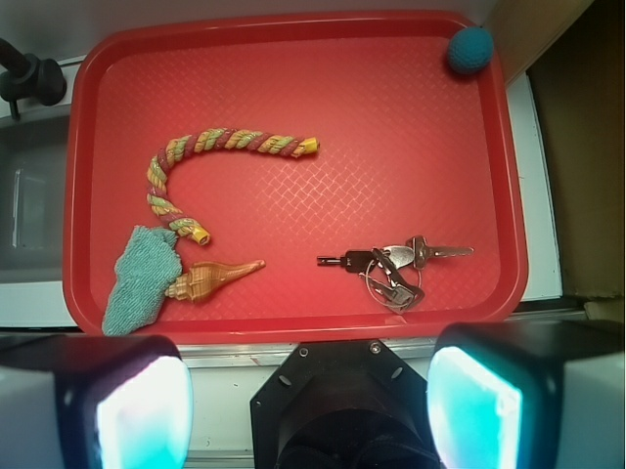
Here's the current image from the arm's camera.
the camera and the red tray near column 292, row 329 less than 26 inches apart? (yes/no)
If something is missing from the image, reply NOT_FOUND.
yes
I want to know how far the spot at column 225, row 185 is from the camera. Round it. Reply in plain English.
Looks like 13 inches.
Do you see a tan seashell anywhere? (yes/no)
yes
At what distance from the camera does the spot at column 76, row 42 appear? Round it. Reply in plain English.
That's 13 inches.
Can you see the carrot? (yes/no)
no
